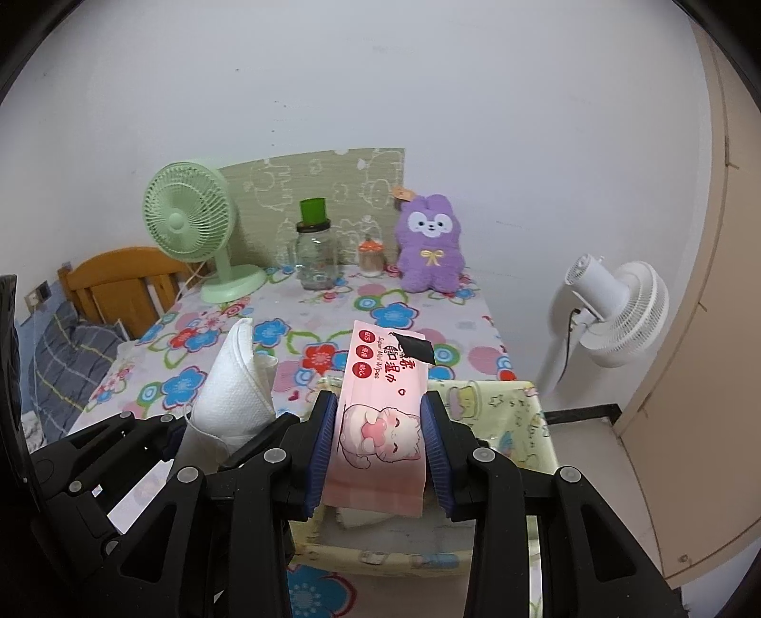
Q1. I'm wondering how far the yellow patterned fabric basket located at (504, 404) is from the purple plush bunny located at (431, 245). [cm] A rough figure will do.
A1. ~39 cm.

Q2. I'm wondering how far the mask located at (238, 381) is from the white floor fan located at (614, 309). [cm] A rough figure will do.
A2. ~74 cm.

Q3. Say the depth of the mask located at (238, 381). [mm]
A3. ~108 mm.

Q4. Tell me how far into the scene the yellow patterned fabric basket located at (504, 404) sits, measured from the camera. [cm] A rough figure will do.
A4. ~25 cm.

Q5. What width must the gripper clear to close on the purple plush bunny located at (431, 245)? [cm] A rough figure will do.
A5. ~12 cm.

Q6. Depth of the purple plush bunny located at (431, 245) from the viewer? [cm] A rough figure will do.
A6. ~56 cm.

